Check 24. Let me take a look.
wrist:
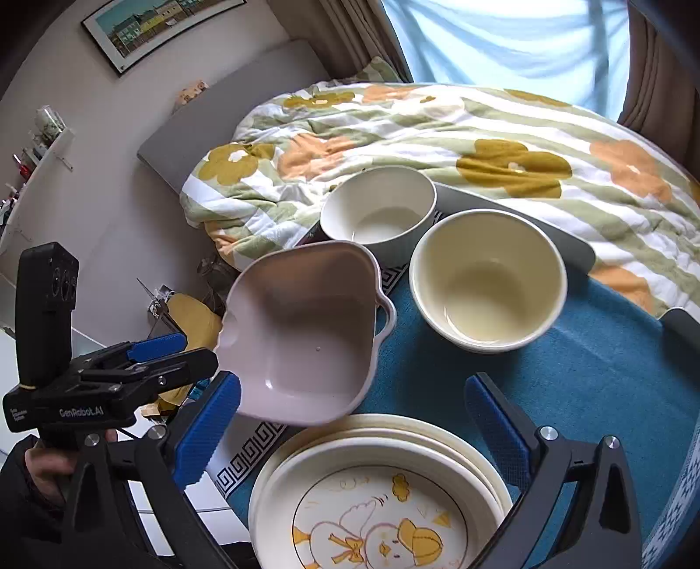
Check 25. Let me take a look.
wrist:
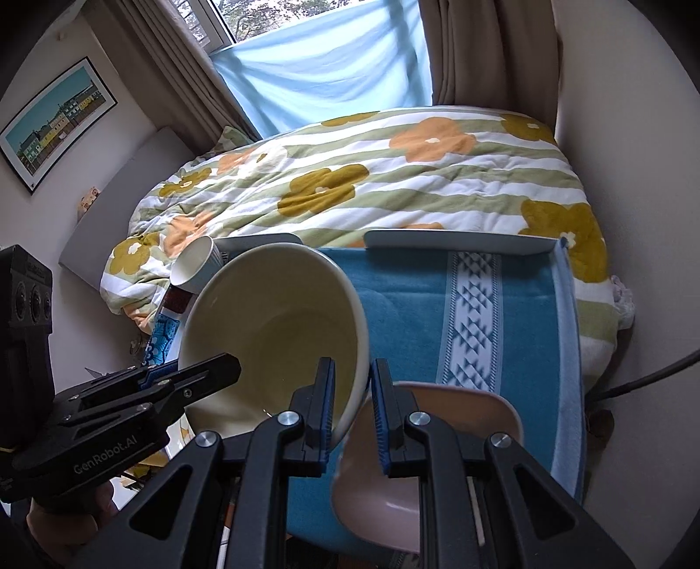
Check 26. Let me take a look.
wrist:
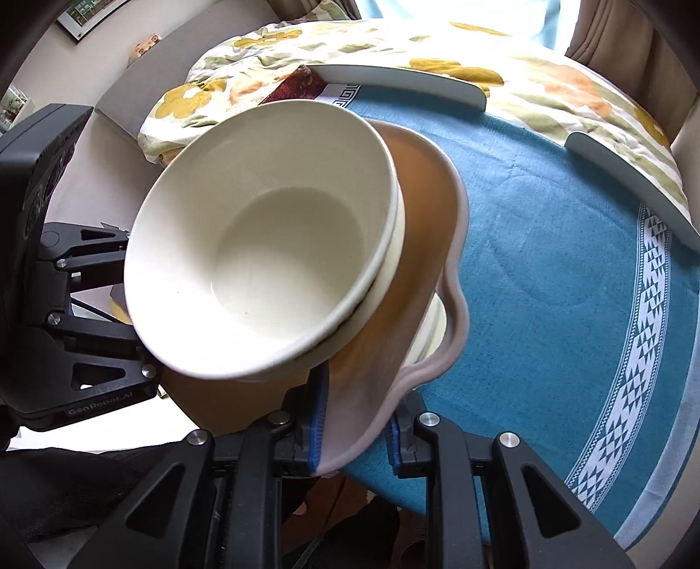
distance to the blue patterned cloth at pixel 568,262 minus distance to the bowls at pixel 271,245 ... 4.3cm
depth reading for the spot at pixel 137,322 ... 7.6cm
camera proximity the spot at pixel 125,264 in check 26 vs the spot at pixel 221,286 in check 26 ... the spot at pixel 125,264 in check 26
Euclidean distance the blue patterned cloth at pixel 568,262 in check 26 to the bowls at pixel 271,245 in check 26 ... 23.0cm
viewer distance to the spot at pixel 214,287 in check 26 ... 12.9cm
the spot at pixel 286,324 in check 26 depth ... 11.7cm
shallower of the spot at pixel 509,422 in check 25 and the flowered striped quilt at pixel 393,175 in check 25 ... the spot at pixel 509,422 in check 25
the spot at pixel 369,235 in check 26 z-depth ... 11.6cm
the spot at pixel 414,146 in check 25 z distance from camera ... 76.7cm
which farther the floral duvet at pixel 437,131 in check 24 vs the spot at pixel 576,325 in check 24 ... the floral duvet at pixel 437,131 in check 24
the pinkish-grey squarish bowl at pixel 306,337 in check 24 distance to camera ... 25.6cm
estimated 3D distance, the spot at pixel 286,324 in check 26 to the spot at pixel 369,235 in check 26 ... 5.4cm
